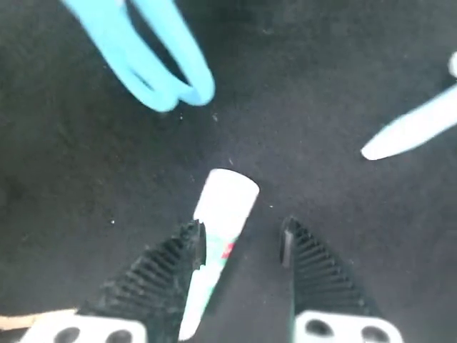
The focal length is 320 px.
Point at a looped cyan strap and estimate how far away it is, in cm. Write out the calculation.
Pixel: (161, 71)
Edges: (111, 68), (182, 16)
Size in pixels = √((182 - 111)² + (68 - 16)²) = 88 px
Actual size ≈ 3.4 cm
Distance = focal length × actual size / size in pixels = 320 × 3.4 / 88 = 12.4 cm
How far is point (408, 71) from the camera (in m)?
0.127
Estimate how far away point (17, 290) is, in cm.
17.5
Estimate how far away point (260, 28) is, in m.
0.120
